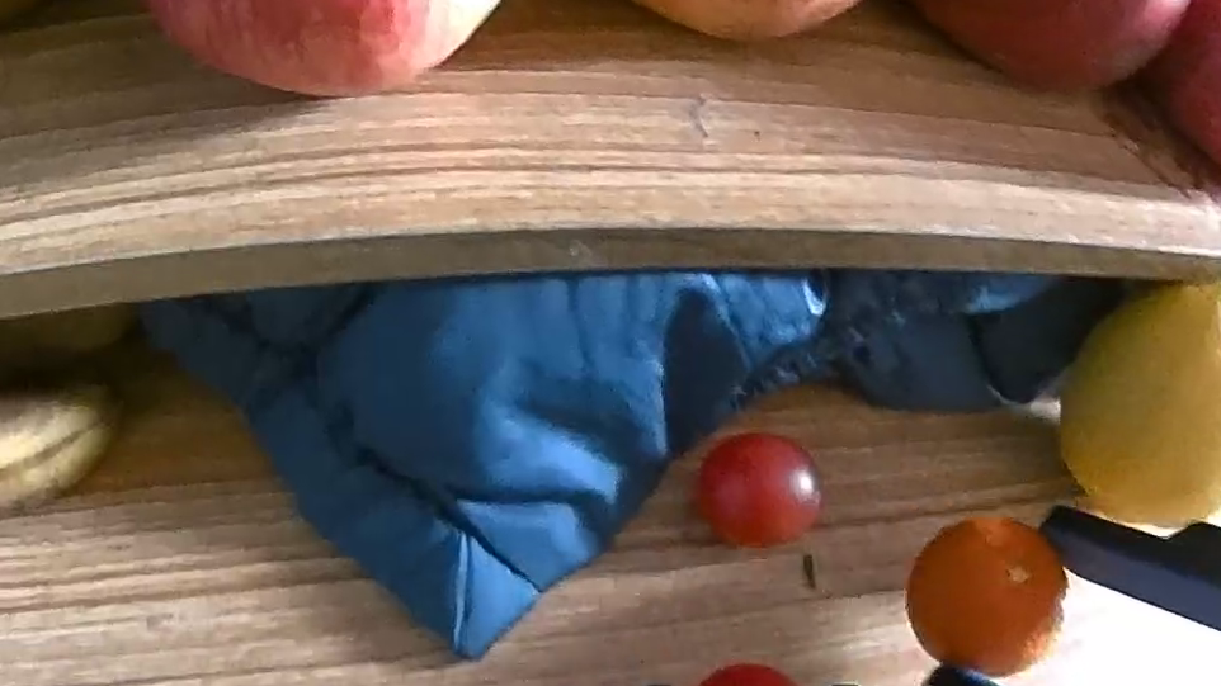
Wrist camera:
Operator: where is the orange round fruit @ column 984, row 597 relative to the streaked fruit @ column 26, row 443 in camera left/right, up/down, forward/back terms?
Robot: right by 17.6 cm, down by 2.8 cm, forward by 3.4 cm
Operator: Based on the image, is the orange round fruit @ column 984, row 597 less than 7.3 cm across? Answer yes or no.
Robot: yes
